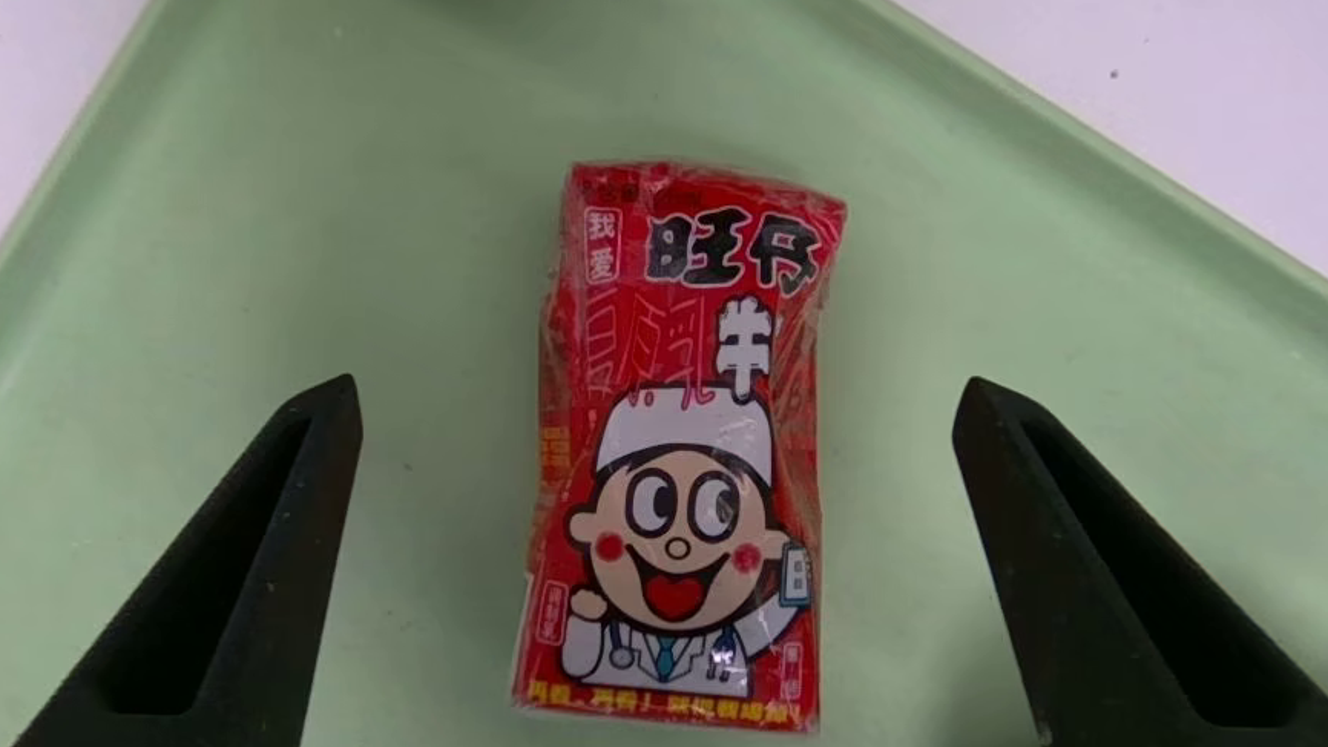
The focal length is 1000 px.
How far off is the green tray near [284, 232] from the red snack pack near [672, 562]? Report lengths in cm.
9.8
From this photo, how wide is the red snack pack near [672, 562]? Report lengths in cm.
4.4
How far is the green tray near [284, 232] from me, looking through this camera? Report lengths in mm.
187
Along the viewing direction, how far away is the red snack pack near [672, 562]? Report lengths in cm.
14.8
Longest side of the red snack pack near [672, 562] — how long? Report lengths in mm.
85
